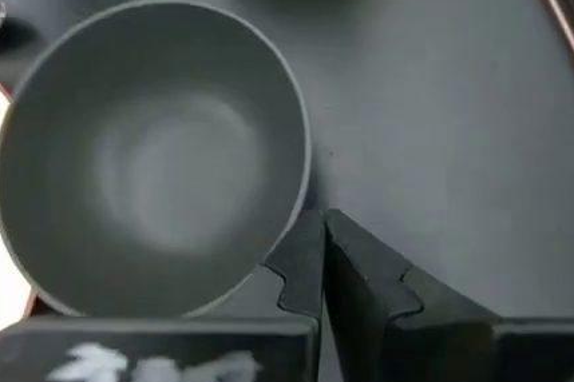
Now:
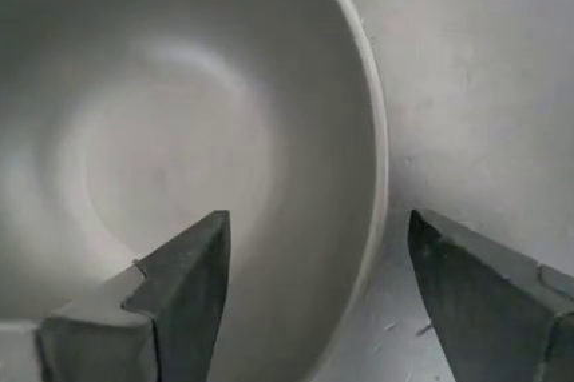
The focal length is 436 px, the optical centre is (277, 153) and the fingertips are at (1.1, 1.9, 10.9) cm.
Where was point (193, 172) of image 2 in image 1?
[209, 183]
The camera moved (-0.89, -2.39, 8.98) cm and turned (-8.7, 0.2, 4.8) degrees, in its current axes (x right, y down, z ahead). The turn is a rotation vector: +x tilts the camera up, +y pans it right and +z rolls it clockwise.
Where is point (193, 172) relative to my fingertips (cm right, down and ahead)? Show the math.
Same point in image 1: (209, 183)
Lens distortion: small
With the camera's turn undone = (209, 183) rotated by (8.7, -0.2, -4.8) degrees = (207, 122)
Disparity in y = 122 - 172 = -50 px
Pixels from centre = 122 - 153 = -31 px
Depth = (focal length * move down - pixels from centre * move ahead) / disparity = (436 * (-2.39) - (-31) * 8.98) / (-50) = (-1042.04 - (-278.38)) / (-50) = -763.66 / (-50) = 15.3 cm
Right of the camera = (x - centre x) * depth / focal length = (193 - 277) * 15.3 / 436 = -2.9 cm
Down from the camera = (y - centre y) * depth / focal length = (172 - 153) * 15.3 / 436 = 0.7 cm
From the fingertips = (right, down, depth) - fingertips = (-2.9, 0.7, 15.3) - (1.1, 1.9, 10.9) = (-4.0, -1.2, 4.4) cm
If I closed now, would that point be between the fingertips? no
